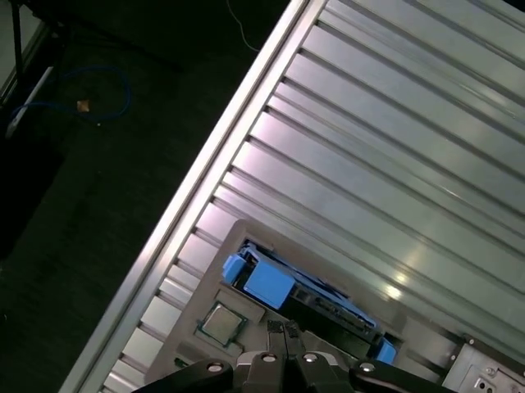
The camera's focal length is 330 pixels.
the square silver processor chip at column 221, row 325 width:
33 mm
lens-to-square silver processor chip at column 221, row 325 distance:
335 mm
